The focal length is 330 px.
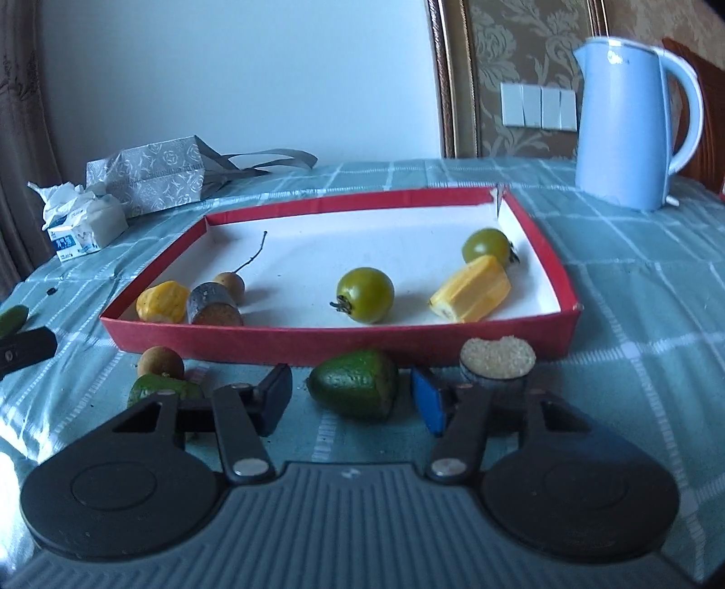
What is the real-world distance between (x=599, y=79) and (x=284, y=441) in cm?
52.6

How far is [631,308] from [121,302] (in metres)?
0.390

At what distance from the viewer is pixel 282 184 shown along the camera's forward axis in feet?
1.774

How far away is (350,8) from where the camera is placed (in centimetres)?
53.7

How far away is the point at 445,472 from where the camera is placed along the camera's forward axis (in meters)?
0.055

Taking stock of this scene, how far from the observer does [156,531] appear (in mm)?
36

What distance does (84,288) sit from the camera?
1.087ft

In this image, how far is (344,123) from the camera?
691mm

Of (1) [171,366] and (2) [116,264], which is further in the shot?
(2) [116,264]

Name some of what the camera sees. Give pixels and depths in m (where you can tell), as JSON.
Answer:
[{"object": "blue kettle", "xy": [630, 123]}, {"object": "green fruit chunk", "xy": [354, 388], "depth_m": 0.143}, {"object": "red tray", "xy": [340, 341], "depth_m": 0.167}, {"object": "yellow wedge", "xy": [471, 295], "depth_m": 0.191}, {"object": "stemmed longan", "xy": [229, 283]}, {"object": "yellow chunk", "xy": [161, 301], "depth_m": 0.229}]

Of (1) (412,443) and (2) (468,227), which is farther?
(2) (468,227)

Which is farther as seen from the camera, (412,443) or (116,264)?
(116,264)

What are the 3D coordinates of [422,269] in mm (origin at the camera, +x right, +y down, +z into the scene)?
(56, -15, 256)

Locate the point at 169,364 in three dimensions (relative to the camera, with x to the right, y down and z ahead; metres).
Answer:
(-0.105, 0.045, 0.175)

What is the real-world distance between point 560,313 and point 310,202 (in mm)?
257

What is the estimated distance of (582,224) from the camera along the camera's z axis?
0.294m

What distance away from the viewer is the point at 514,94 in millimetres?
534

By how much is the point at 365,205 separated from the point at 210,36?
2.296 ft
